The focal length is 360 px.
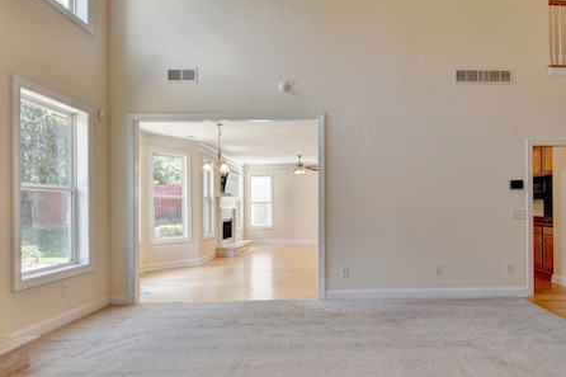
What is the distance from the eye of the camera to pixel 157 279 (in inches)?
243

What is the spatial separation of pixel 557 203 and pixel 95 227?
6231mm

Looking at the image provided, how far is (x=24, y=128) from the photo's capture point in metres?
3.66

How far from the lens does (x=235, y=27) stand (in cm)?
465

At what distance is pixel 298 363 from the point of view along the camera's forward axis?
2.65 meters

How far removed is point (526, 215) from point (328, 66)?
3123 millimetres

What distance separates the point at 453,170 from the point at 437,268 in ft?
4.11

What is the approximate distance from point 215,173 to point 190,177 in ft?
4.00

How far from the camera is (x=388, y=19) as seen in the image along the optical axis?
448 cm

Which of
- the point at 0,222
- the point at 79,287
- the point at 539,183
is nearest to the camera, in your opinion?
the point at 0,222

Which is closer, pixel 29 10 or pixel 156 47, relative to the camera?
pixel 29 10

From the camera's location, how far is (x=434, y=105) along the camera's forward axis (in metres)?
4.38

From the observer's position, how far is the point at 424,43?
4.43 meters

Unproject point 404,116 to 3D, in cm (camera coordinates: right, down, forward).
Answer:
(154, -91, 442)

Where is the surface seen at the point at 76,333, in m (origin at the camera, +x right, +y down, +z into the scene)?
(-1.92, 1.37, 3.59)

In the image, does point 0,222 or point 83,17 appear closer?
point 0,222

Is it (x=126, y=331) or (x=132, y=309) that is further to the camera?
(x=132, y=309)

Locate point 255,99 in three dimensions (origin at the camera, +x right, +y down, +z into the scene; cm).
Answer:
(-31, -110, 461)

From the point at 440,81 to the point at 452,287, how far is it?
2.60m

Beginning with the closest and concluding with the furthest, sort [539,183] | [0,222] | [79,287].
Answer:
1. [0,222]
2. [79,287]
3. [539,183]

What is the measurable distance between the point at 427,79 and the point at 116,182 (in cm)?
407

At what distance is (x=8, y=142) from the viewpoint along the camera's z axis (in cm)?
334

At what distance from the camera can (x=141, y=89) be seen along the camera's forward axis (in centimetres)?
475
